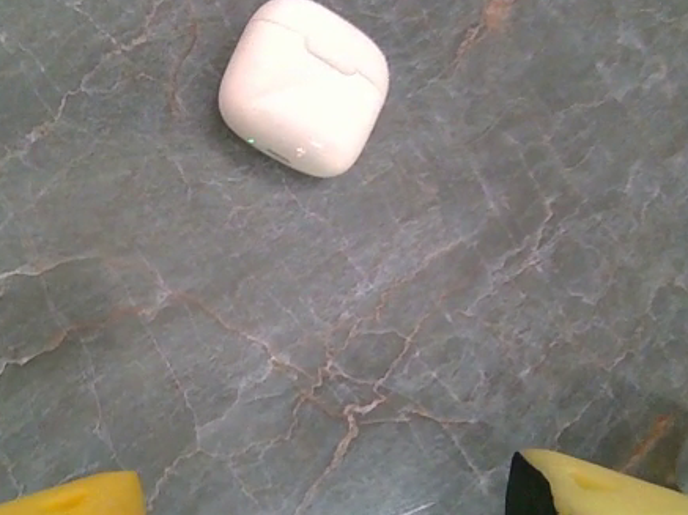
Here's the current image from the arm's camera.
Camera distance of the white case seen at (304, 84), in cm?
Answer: 16.8
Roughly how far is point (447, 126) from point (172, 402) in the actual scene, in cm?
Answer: 12.6
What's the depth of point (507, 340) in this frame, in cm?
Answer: 21.4
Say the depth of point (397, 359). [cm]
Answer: 19.5
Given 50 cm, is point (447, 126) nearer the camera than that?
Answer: yes
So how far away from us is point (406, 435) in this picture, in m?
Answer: 0.194
